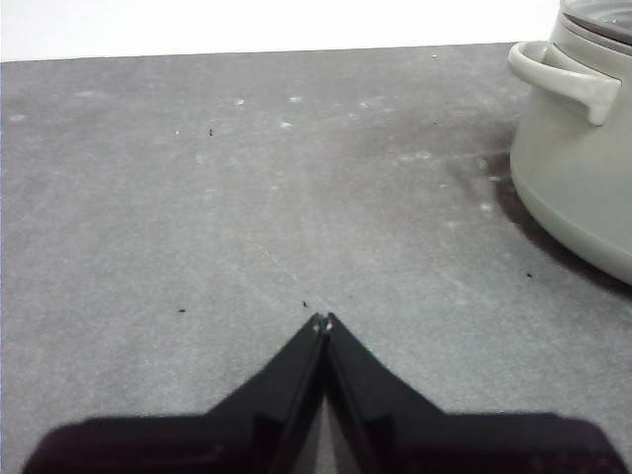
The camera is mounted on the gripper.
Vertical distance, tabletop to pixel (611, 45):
13.4cm
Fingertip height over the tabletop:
9.3cm
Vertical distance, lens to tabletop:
19.6cm
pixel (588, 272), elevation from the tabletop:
0.0cm
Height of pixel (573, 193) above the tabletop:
5.5cm
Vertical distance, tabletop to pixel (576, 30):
13.4cm
